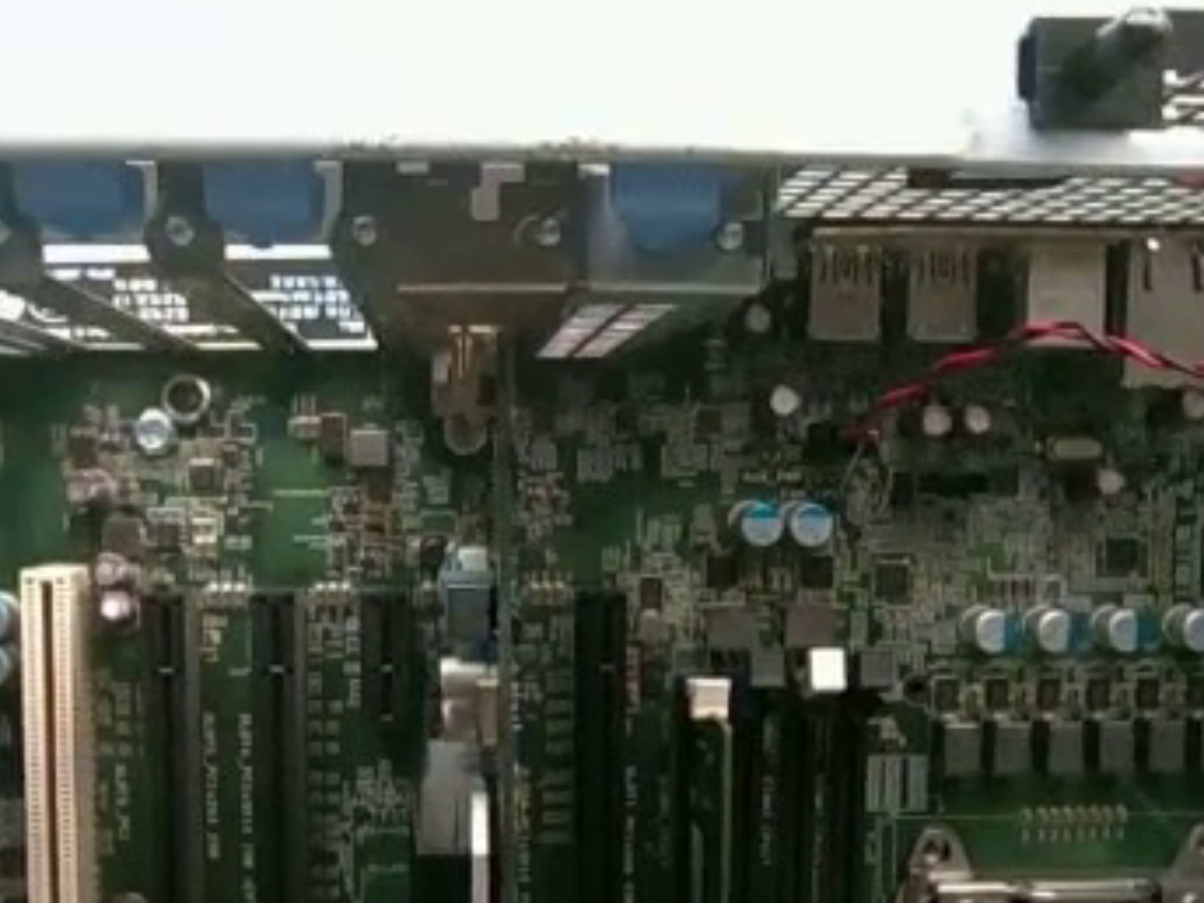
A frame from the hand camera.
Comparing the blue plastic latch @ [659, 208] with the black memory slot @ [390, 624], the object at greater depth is the black memory slot.
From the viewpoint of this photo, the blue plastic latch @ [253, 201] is 5.6 in away.
